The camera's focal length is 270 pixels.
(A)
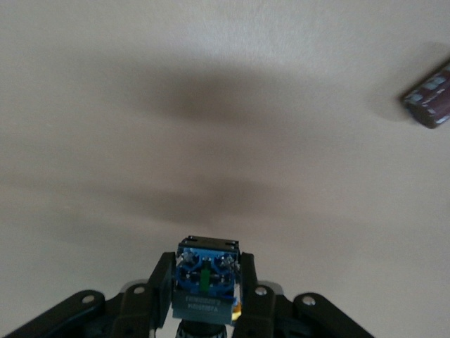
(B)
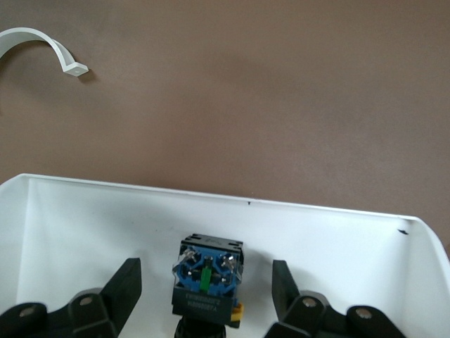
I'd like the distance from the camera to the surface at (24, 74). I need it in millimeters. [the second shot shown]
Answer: 427 millimetres
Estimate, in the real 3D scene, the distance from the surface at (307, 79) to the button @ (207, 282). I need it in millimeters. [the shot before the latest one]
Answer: 156 millimetres
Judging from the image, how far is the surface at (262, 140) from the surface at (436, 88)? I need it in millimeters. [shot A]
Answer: 123 millimetres
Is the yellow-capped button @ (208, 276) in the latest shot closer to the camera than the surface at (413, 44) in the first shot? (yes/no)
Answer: Yes
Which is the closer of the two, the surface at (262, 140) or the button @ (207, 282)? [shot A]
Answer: The button @ (207, 282)
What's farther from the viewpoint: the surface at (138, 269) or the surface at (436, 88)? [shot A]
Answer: The surface at (138, 269)
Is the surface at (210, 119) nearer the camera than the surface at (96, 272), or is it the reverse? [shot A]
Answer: The surface at (210, 119)
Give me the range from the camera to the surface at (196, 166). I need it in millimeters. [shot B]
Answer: 391 millimetres
